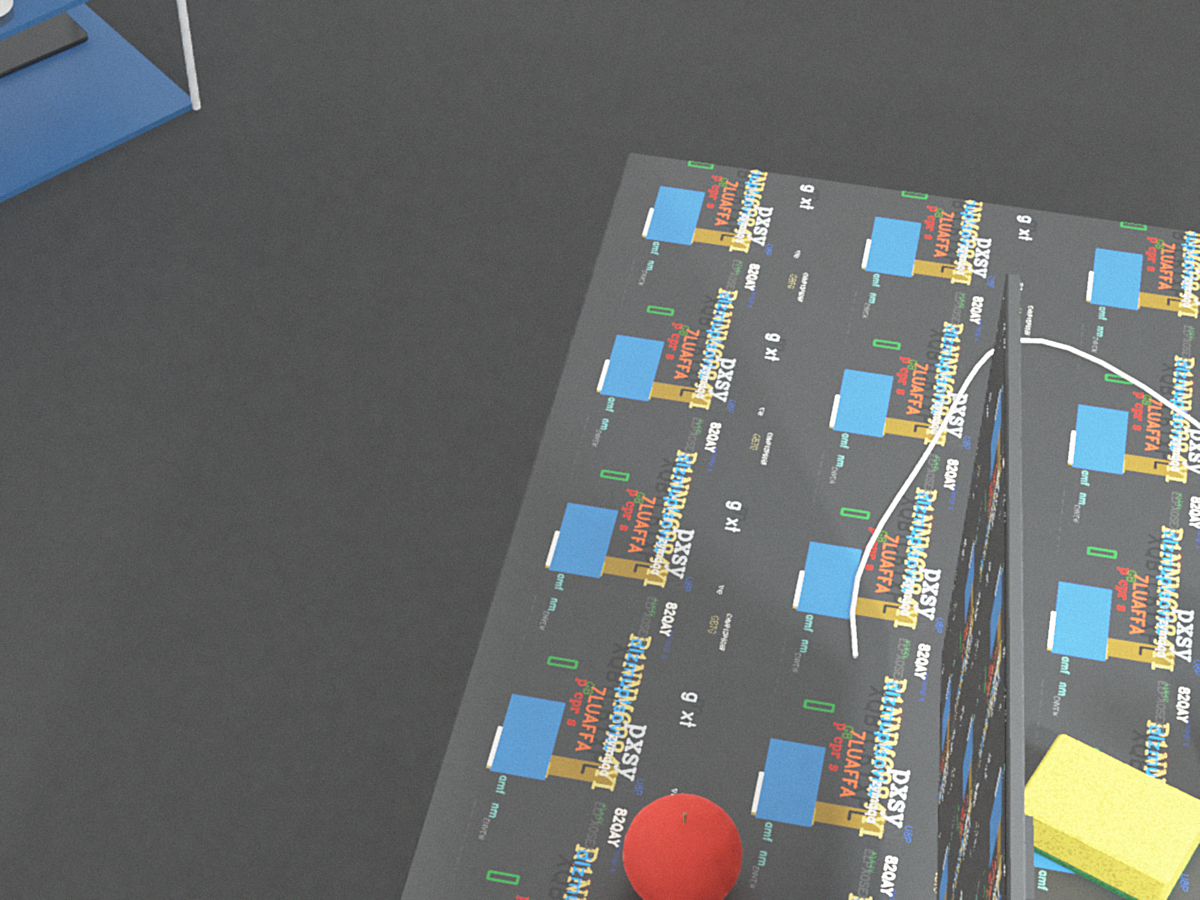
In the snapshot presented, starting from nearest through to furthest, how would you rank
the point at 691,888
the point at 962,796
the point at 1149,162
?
the point at 962,796 → the point at 691,888 → the point at 1149,162

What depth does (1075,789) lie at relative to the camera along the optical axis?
1.70 metres

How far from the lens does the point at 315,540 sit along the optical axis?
2761 mm

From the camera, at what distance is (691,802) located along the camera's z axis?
1657 millimetres

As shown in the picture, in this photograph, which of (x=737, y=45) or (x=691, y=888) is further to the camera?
(x=737, y=45)

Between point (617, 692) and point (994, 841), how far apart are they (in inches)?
22.94

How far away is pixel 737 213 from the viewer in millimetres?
2156

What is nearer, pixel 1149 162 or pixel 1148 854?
pixel 1148 854

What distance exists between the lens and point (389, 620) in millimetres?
2685

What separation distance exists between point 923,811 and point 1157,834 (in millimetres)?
160

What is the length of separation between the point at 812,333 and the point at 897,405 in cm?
10.3

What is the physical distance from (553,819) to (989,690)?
1.544 feet

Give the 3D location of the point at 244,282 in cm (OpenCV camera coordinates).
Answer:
(-43.0, -20.2, 304.1)

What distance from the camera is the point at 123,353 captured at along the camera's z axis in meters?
2.96

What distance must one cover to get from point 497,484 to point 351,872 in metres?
0.53

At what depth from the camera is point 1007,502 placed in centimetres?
134.0

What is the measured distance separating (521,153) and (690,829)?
1695 millimetres

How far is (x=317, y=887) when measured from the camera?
2.46m

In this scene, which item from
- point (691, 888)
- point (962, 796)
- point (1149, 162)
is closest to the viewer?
point (962, 796)

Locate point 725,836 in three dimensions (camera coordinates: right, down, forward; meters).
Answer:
(0.082, 0.253, 1.646)

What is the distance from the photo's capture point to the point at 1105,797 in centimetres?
169.8

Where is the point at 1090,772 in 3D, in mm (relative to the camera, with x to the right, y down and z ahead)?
(334, 219, 1712)
